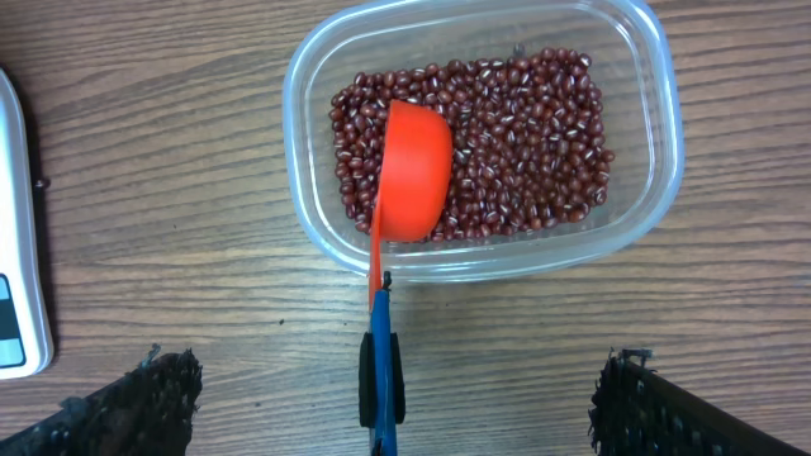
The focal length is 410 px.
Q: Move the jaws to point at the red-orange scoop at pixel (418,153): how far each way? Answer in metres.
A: Right 0.006m; up 0.029m
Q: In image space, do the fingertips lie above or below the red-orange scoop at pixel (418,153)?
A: Below
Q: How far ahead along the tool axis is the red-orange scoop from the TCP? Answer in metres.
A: Around 0.088m
